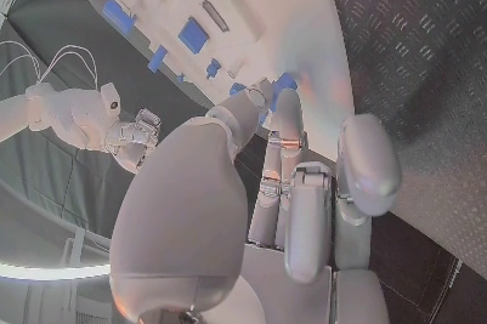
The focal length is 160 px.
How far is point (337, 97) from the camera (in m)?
0.107
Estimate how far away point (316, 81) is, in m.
0.108
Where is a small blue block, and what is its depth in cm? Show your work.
Pixel: (193, 35)
Endpoints: (184, 26), (203, 45)
Size in the image = √((203 - 184)² + (45 - 26)²) = 27 px
Physical size ≈ 2.1 cm
Depth = focal length · physical size / size in the image = 160 · 2.1 / 27 = 12.4 cm
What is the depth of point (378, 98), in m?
0.082
